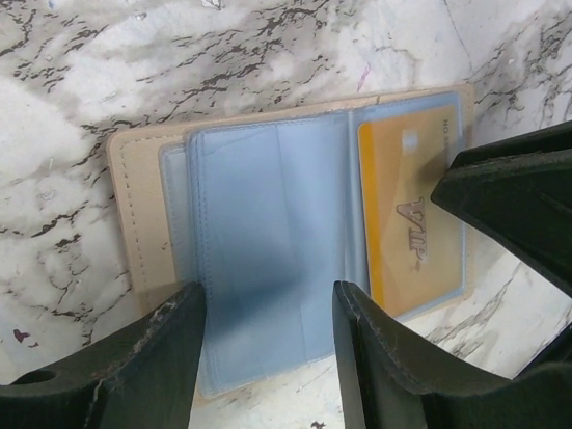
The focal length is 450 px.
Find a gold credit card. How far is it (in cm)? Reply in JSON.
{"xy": [412, 232], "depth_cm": 19.4}
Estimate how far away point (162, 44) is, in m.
0.130
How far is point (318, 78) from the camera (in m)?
0.160
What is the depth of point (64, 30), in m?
0.116
